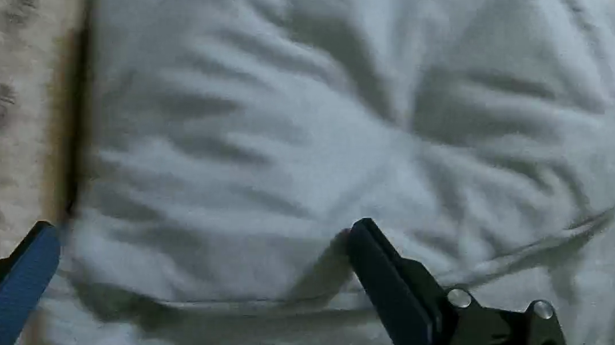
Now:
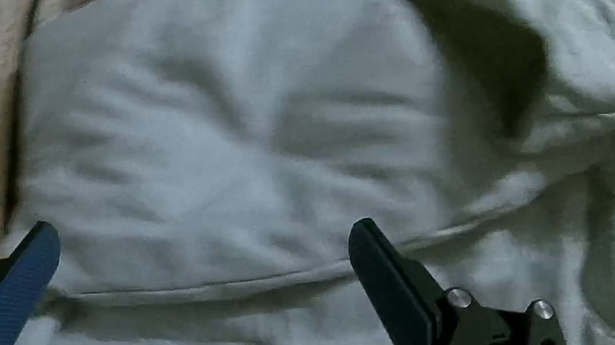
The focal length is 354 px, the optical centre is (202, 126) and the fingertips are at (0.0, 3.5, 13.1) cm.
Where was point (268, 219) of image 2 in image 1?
[416, 213]
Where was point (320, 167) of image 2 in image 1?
[465, 155]
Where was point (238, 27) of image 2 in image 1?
out of view
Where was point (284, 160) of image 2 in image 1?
[428, 146]
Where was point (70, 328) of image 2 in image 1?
[154, 339]
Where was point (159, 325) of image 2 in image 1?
[271, 336]
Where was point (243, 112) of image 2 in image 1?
[386, 87]
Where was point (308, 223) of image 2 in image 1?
[455, 219]
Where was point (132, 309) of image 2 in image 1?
[242, 319]
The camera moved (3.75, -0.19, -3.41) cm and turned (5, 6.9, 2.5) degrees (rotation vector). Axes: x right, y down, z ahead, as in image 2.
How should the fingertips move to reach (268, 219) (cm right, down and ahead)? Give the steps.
In image 1: (416, 213)
Lens distortion: too large to triangulate
Depth by eye: about 15.1 cm
Right of the camera: about 2.9 cm
Down from the camera: about 4.1 cm
From the fingertips = (right, down, depth) - fingertips = (2.9, 4.1, 15.1) - (0.0, 3.5, 13.1) = (2.9, 0.6, 2.0) cm
Between the fingers? no
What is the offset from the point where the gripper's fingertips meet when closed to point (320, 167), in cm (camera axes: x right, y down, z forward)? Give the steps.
In image 1: (465, 155)
Lens distortion: too large to triangulate
Depth by eye: about 15.8 cm
Right of the camera: about 5.5 cm
Down from the camera: about 1.9 cm
From the fingertips = (right, down, depth) - fingertips = (5.5, 1.9, 15.8) - (0.0, 3.5, 13.1) = (5.5, -1.6, 2.7) cm
Between the fingers? no
